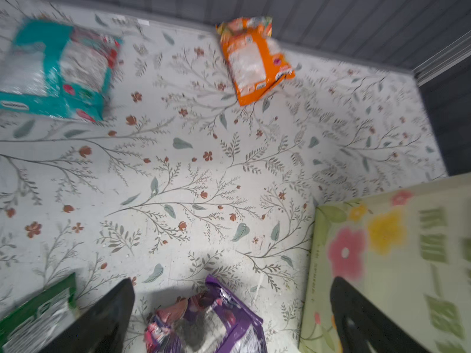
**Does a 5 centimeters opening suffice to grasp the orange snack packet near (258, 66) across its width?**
no

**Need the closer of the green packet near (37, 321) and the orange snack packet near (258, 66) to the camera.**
Comparing the green packet near (37, 321) with the orange snack packet near (258, 66), the nearer to the camera is the green packet.

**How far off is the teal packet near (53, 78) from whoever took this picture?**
The teal packet near (53, 78) sits 25.3 centimeters from the camera.

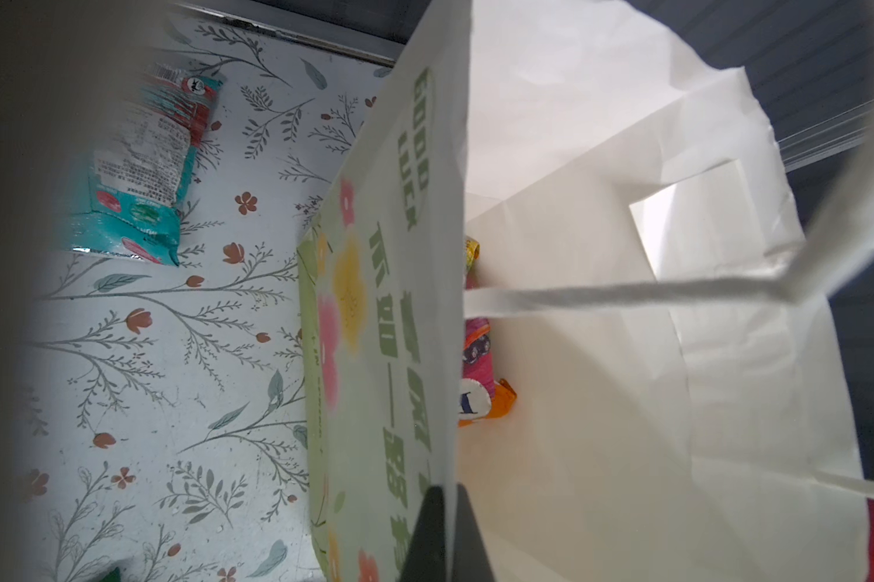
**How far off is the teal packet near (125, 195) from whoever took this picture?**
The teal packet near (125, 195) sits 25.3 centimeters from the camera.

